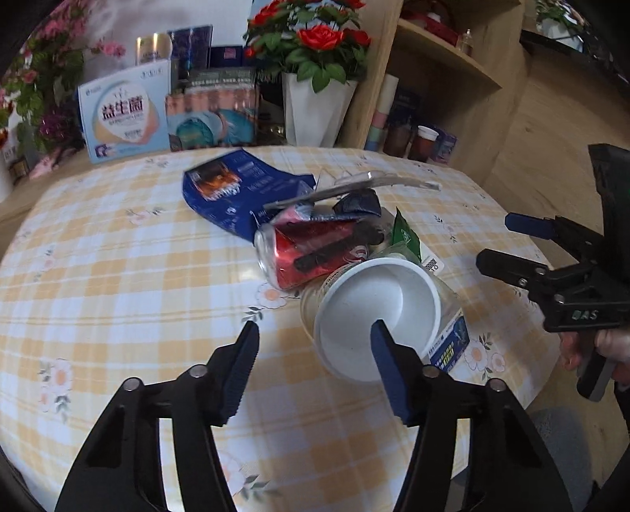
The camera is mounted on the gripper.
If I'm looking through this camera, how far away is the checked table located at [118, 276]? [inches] roughly 7.8 inches
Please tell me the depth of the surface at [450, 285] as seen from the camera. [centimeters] roughly 27.3 centimeters
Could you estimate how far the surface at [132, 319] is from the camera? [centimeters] roughly 17.4 centimeters
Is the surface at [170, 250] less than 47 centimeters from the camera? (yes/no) yes
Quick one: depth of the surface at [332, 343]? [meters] roughly 0.149 meters
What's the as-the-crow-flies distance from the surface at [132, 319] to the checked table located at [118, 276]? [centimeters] roughly 6.2 centimeters
